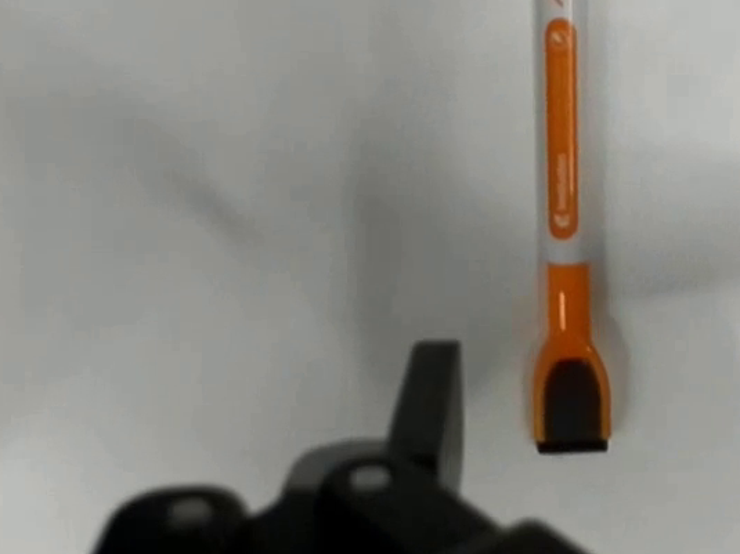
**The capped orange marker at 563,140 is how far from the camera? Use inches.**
8.8in

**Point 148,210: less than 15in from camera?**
Yes

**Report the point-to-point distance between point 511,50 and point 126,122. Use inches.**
3.5in

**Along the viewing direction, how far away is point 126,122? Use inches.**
9.6in

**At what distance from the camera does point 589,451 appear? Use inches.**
9.4in

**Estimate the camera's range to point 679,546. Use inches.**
9.7in

